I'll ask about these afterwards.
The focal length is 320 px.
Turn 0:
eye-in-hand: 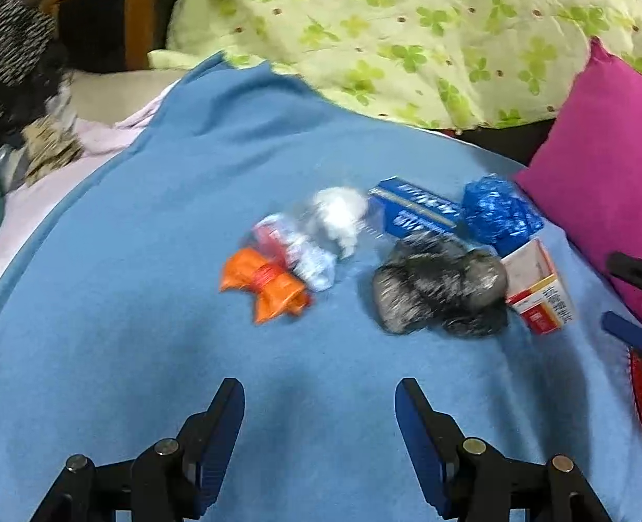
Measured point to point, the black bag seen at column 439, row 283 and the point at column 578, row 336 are 215 mm apart.
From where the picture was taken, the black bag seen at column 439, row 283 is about 229 mm away.
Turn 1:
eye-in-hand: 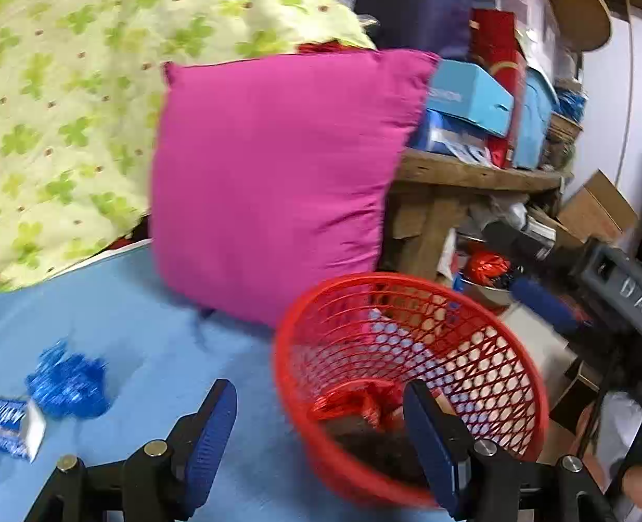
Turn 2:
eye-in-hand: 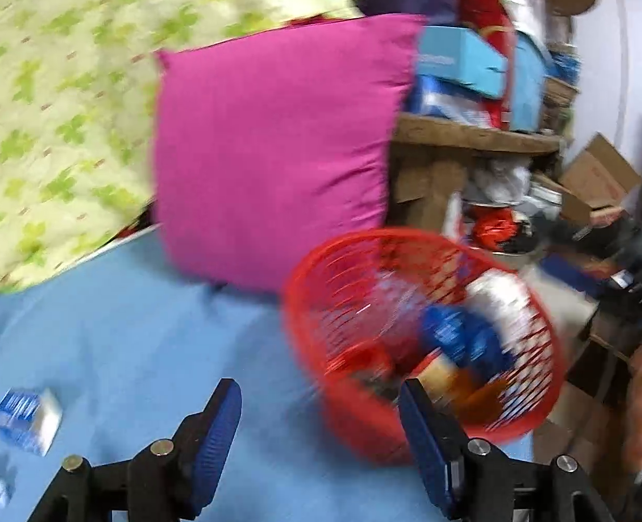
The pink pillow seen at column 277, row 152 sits 318 mm from the camera.
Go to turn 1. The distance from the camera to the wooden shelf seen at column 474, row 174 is 532 mm.
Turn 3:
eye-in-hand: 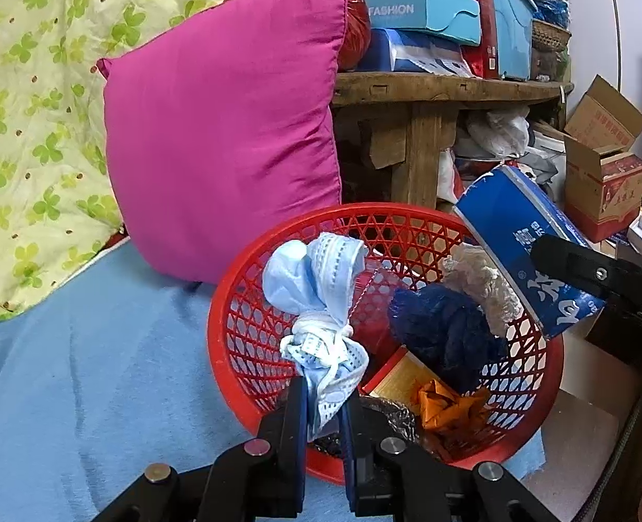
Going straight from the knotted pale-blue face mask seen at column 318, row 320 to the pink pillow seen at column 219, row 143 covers 230 mm.
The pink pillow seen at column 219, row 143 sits 278 mm from the camera.
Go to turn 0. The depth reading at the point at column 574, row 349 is 252 mm.
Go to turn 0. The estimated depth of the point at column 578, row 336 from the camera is 267 mm.
